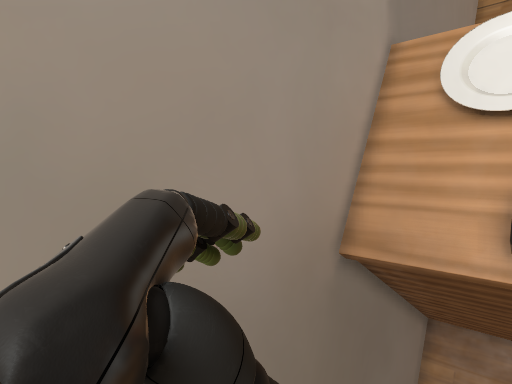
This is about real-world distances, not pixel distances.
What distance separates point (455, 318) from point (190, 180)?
0.94 metres

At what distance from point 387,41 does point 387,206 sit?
397 mm

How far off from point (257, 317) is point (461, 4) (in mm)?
1484

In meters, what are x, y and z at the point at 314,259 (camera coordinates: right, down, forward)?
(0.096, 0.111, 0.546)

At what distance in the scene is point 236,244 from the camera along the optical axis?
0.729 ft

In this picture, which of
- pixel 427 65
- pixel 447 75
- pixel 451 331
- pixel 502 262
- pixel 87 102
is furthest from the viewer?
pixel 451 331

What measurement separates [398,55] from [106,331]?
2.692 feet

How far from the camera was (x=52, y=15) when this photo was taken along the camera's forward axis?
0.25 m

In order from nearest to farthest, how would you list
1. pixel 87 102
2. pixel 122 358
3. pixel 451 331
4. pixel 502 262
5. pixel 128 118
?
pixel 122 358 < pixel 87 102 < pixel 128 118 < pixel 502 262 < pixel 451 331

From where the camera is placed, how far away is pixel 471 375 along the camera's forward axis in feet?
3.25

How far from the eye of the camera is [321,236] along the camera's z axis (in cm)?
56.0

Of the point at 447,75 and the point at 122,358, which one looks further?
the point at 447,75

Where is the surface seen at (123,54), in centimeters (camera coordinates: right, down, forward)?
(-11.5, -12.0, 28.9)

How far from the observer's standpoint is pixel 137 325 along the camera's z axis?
0.08 m

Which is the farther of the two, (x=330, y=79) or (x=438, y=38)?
(x=438, y=38)

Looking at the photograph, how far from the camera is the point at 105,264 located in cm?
8.7

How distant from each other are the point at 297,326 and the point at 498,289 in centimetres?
32.8

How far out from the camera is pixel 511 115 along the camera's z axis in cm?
53.9

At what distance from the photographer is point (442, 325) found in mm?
1090

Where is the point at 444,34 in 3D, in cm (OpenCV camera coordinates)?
(39.1, -32.7, 68.9)

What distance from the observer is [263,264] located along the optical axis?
1.466ft

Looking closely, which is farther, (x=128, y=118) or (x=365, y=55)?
(x=365, y=55)

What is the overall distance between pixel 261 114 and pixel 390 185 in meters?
0.31
